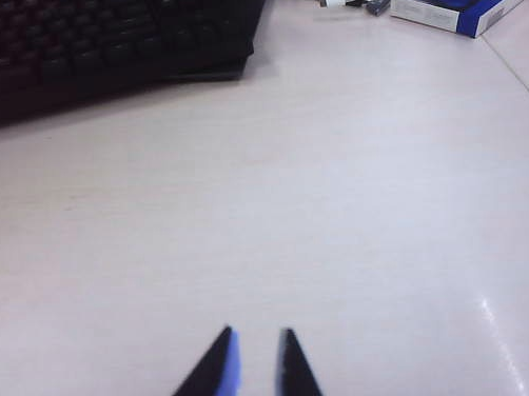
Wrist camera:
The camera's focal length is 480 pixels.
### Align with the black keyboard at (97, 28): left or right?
Left.

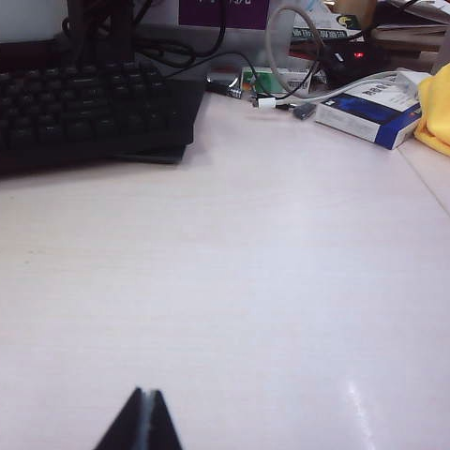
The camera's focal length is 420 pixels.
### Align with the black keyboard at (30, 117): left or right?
Left.

